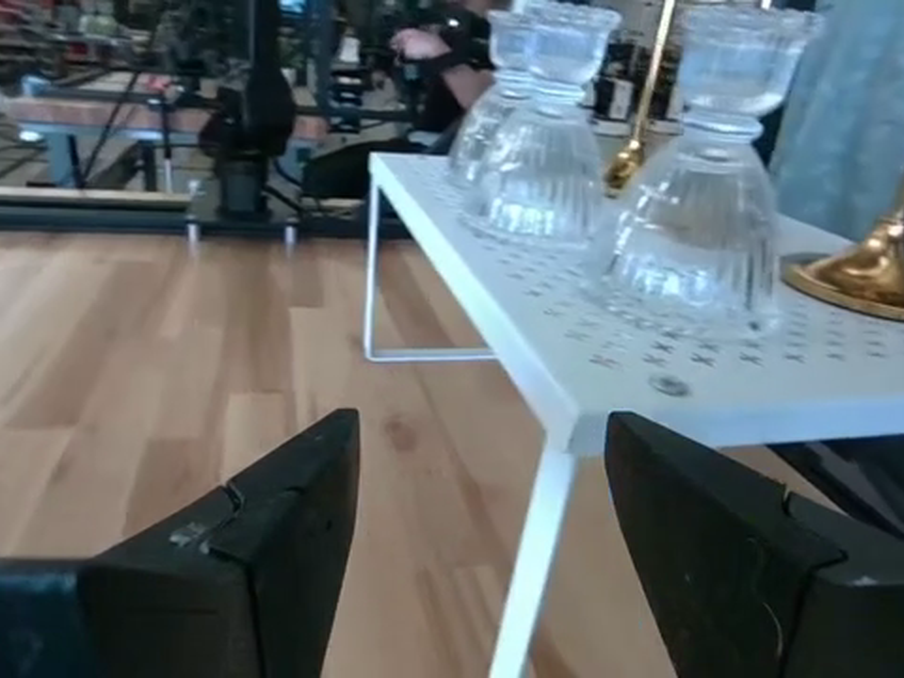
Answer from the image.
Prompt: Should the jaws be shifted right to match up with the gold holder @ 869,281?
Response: yep

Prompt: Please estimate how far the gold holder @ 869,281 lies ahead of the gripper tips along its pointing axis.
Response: 0.130 meters

